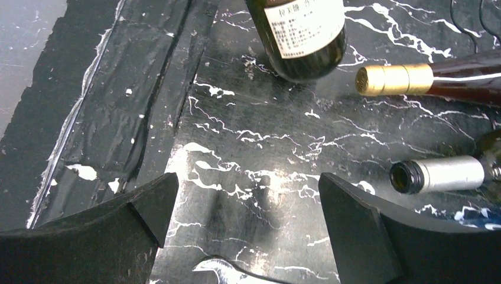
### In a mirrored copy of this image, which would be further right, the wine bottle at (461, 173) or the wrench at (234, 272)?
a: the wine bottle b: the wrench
b: the wrench

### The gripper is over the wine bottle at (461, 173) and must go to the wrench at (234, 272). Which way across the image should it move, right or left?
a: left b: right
a: left

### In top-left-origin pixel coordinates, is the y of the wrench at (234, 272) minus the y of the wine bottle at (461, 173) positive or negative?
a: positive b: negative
a: positive

